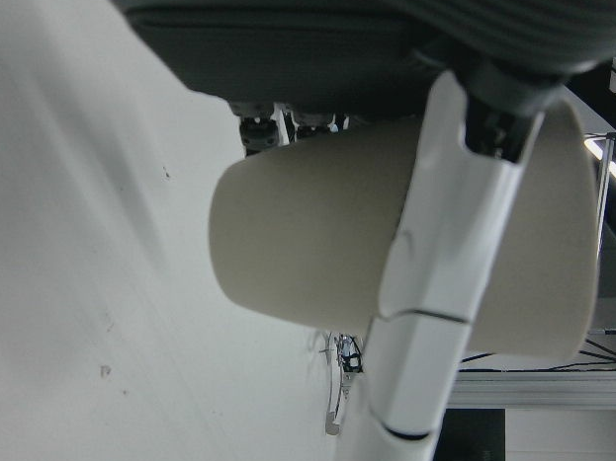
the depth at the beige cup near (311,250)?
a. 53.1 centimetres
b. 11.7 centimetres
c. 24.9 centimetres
b. 11.7 centimetres
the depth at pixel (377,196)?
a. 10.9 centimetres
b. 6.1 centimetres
a. 10.9 centimetres
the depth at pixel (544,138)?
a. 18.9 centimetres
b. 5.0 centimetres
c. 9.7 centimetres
c. 9.7 centimetres
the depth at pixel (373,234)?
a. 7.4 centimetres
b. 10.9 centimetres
b. 10.9 centimetres
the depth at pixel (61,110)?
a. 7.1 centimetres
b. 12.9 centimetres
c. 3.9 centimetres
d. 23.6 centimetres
d. 23.6 centimetres
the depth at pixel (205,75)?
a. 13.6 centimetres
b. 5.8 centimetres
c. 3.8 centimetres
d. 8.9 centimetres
d. 8.9 centimetres
